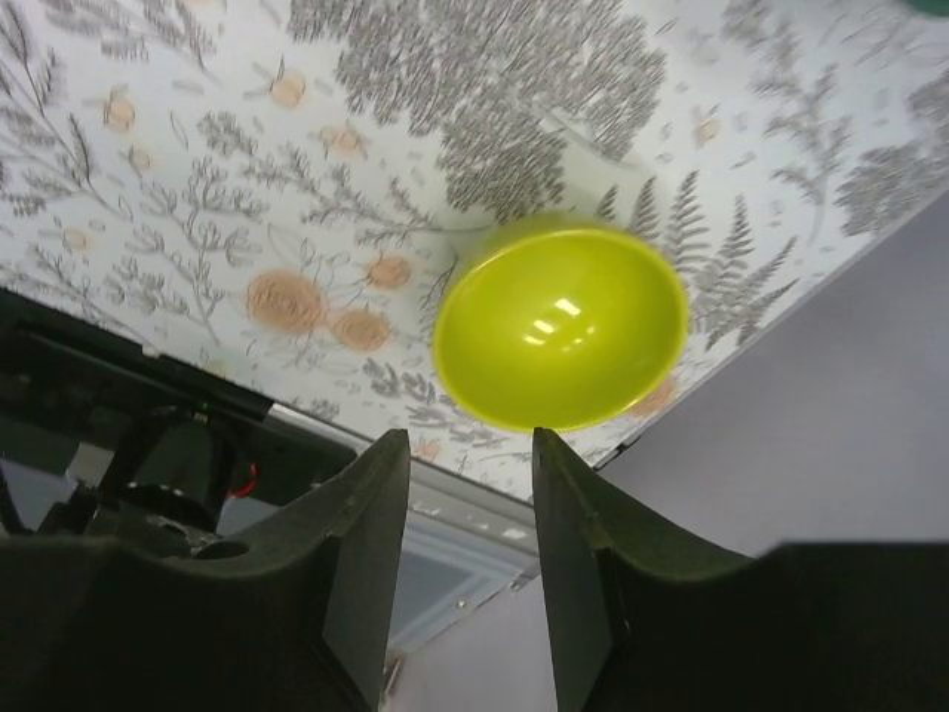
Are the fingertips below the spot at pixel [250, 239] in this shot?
Yes.
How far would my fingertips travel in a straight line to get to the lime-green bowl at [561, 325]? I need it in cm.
Distance is 15.7 centimeters.
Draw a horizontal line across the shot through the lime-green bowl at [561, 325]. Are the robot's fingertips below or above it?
The robot's fingertips appear below the lime-green bowl at [561, 325] in the shot.
